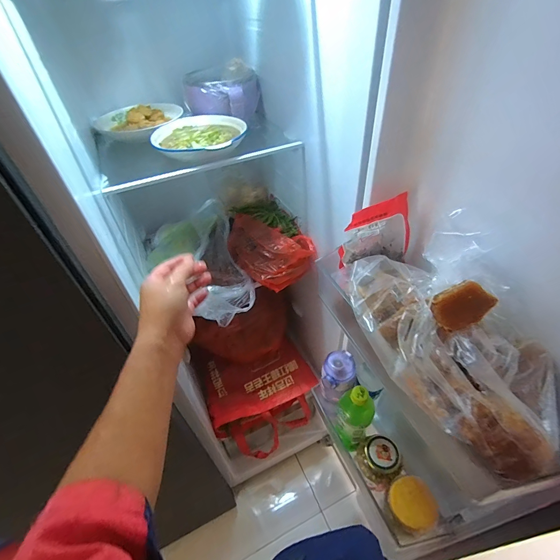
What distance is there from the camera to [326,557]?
224 millimetres

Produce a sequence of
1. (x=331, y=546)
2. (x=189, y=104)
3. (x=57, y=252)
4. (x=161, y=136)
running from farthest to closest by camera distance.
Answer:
(x=189, y=104) → (x=161, y=136) → (x=57, y=252) → (x=331, y=546)

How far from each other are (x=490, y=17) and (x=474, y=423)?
1.177ft

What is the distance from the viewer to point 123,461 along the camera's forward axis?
0.866ft

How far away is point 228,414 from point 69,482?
779 millimetres

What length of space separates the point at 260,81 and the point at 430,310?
655 mm

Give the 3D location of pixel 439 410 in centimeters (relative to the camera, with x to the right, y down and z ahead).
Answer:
(14.5, 11.9, 28.4)

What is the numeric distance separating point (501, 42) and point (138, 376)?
45.7 centimetres

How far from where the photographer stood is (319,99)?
52.8 cm

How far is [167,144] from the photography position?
617 mm

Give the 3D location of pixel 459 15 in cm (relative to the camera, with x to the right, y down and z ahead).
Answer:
(17.1, -25.3, 29.8)

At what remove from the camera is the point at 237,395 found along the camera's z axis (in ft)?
3.357

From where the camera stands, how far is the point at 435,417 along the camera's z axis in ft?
0.911

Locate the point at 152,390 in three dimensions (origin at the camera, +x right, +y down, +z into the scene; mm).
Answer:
(-122, 105, 298)

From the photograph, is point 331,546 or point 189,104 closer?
point 331,546

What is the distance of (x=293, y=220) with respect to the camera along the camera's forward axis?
0.803m

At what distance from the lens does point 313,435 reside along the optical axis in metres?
1.288

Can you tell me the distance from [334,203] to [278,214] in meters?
0.234

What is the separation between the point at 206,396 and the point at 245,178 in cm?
71.8

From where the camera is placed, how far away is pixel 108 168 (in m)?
0.706

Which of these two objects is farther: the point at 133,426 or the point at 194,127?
the point at 194,127

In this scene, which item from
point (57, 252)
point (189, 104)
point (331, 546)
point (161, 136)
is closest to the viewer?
point (331, 546)

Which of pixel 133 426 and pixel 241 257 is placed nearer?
pixel 133 426
